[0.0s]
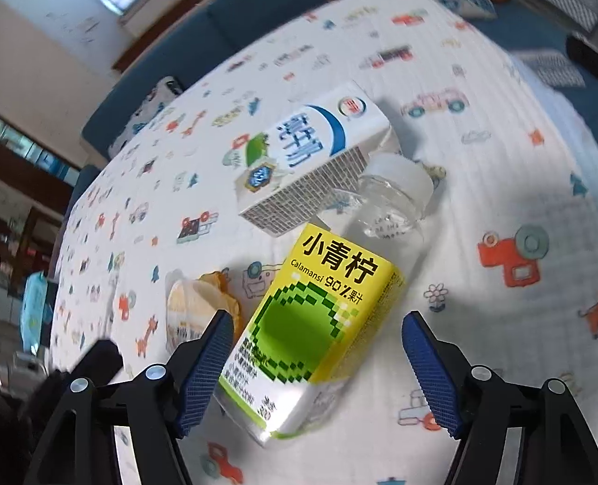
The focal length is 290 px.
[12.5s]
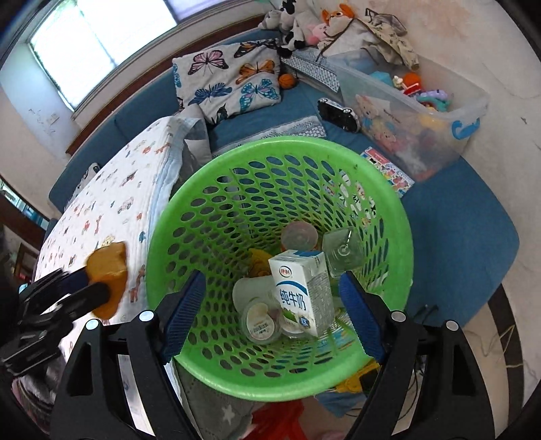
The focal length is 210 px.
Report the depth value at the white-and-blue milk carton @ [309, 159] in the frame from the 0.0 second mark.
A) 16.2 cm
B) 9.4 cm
A) 16.2 cm
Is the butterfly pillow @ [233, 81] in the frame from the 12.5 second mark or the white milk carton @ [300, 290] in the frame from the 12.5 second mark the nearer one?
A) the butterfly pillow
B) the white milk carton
B) the white milk carton
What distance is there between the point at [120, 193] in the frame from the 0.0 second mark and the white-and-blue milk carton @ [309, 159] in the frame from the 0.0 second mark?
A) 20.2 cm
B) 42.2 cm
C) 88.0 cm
B) 42.2 cm
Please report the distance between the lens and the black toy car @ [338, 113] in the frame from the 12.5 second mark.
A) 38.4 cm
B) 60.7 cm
B) 60.7 cm
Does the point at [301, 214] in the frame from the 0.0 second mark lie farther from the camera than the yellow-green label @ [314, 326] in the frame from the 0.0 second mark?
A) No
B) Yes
B) Yes
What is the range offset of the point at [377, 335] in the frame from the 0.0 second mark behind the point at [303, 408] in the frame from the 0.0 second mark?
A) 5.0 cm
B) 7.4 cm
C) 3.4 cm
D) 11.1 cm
C) 3.4 cm
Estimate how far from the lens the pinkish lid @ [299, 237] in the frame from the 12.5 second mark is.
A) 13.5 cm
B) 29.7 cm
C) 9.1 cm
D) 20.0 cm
B) 29.7 cm
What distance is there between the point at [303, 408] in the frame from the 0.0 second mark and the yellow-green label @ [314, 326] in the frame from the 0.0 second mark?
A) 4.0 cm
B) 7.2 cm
A) 4.0 cm
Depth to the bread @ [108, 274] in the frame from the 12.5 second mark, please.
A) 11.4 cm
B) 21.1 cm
A) 11.4 cm
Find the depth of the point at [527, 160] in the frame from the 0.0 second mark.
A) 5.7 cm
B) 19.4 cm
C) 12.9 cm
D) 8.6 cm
C) 12.9 cm
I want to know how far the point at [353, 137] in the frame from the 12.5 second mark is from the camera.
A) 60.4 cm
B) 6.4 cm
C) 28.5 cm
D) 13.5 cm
A) 60.4 cm
